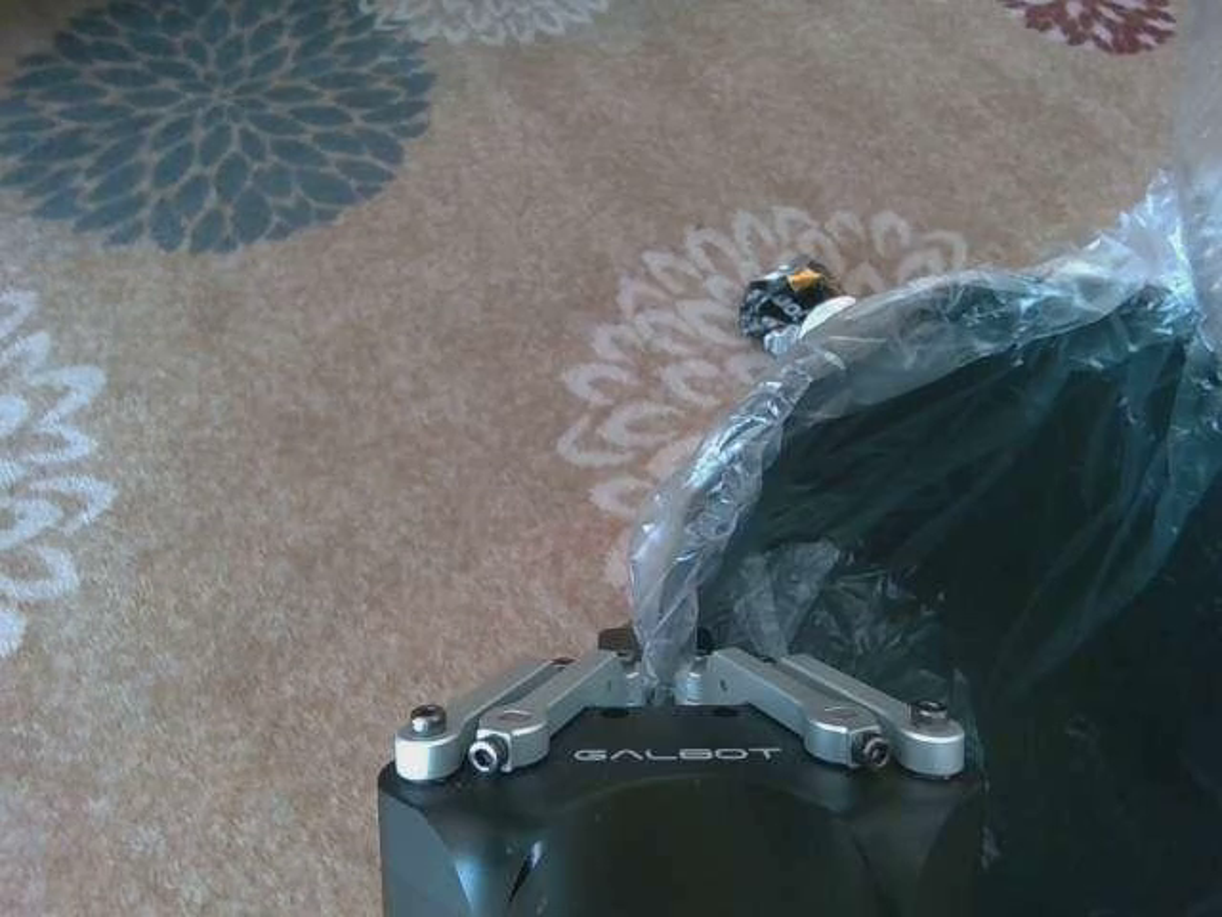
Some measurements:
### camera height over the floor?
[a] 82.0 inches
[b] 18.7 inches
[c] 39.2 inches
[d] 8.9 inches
b

